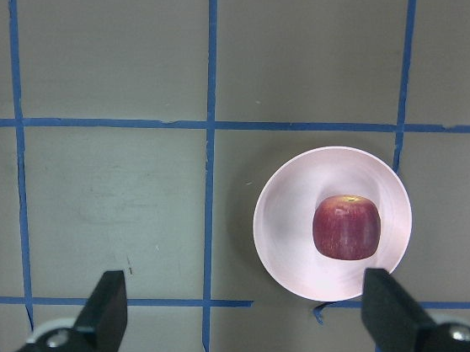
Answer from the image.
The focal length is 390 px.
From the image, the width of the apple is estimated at 7.5 centimetres.
